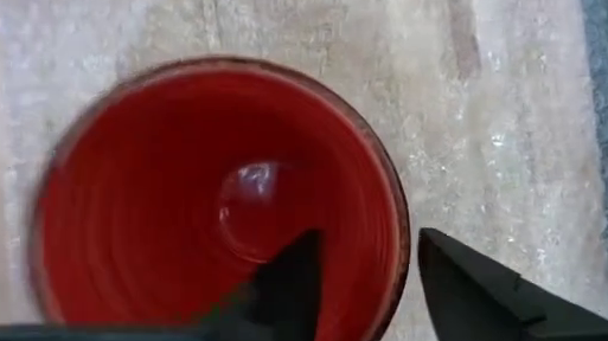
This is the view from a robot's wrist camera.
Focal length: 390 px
Checking: how far is pixel column 461, row 315 from my camera right now?
A: 15.4 cm B: 7.5 cm
Answer:
B
dist pixel column 276, row 277 to pixel column 390, row 34?
A: 5.2 cm B: 18.3 cm C: 34.2 cm D: 9.8 cm
Answer:
B
What depth does the camera see pixel column 283, row 39 at?
A: 32.6 cm B: 21.6 cm
Answer:
B
